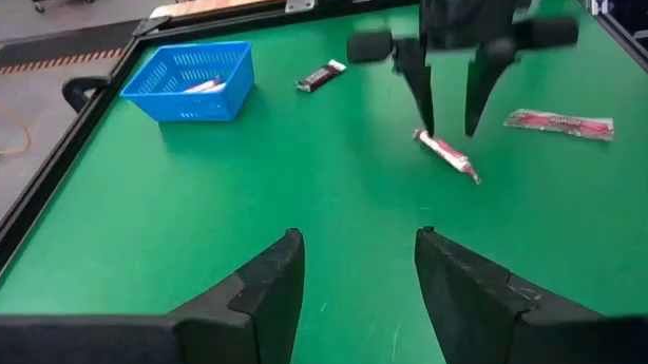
the dark bar at pixel (322, 76) depth estimate: 45.8 cm
camera-to-pixel (579, 17) distance: 45.4 cm
range to the flat reddish wrapper at pixel (560, 123): 34.0 cm
pixel (180, 193) depth (from camera): 38.3 cm
the blue bin at pixel (190, 80) observed depth: 52.0 cm
depth of pixel (63, 11): 339.5 cm
